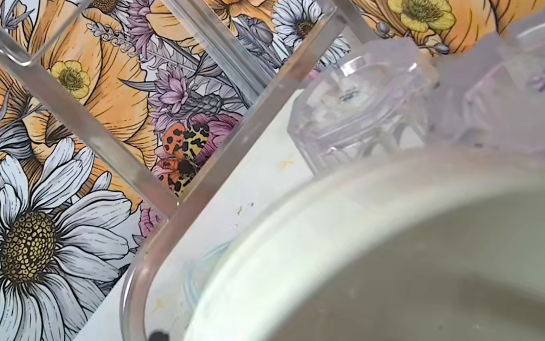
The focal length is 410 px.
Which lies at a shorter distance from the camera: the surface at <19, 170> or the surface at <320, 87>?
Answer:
The surface at <320, 87>
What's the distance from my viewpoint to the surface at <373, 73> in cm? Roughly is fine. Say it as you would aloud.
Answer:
Twenty centimetres
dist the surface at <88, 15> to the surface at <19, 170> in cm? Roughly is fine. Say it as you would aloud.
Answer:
Twenty-six centimetres
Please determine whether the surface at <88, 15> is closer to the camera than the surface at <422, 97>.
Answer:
No
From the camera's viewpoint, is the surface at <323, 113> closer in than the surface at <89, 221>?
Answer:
Yes
